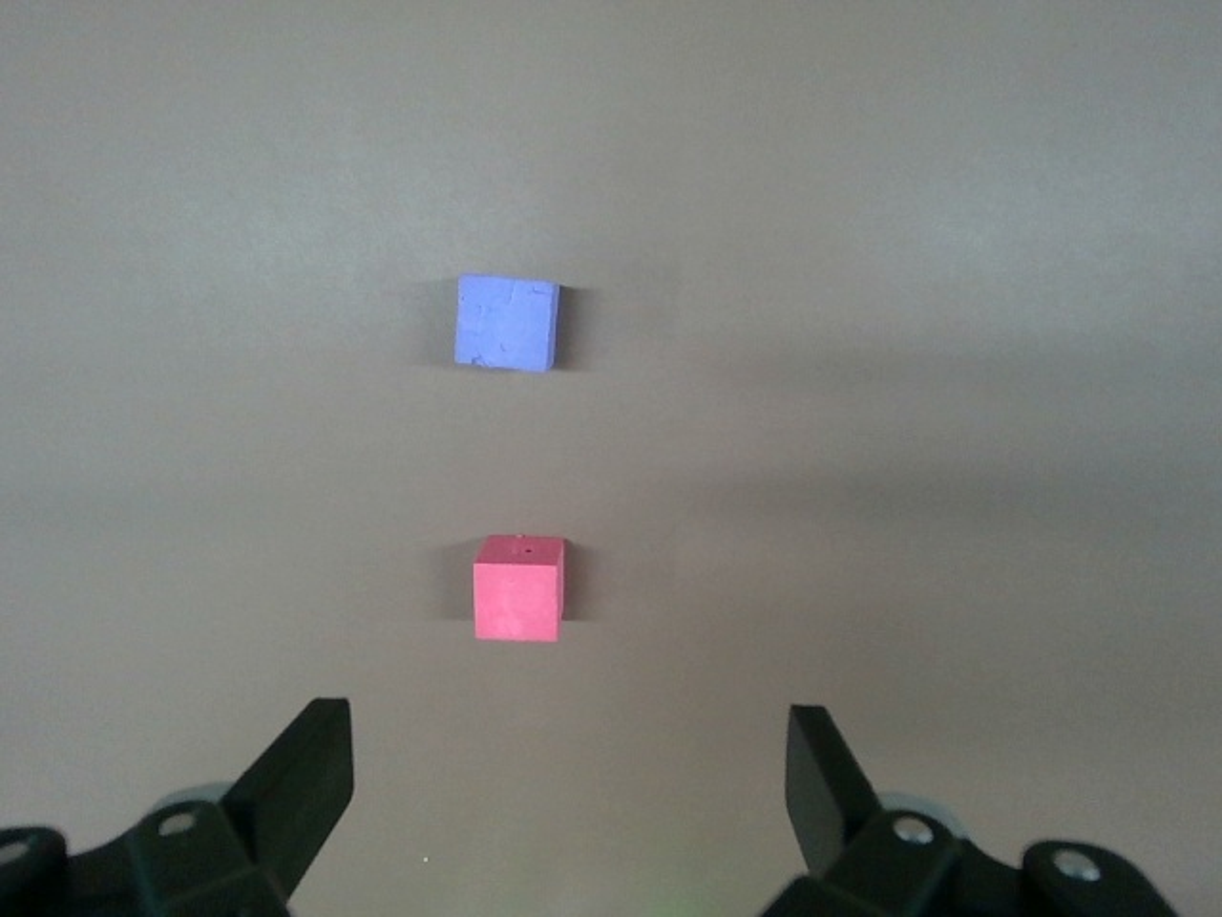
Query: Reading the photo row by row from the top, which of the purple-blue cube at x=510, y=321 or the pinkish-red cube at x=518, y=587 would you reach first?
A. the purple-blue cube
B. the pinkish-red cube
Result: A.
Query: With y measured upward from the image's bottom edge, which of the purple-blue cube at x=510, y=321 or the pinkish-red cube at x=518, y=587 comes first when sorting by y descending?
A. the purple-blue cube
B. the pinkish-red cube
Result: A.
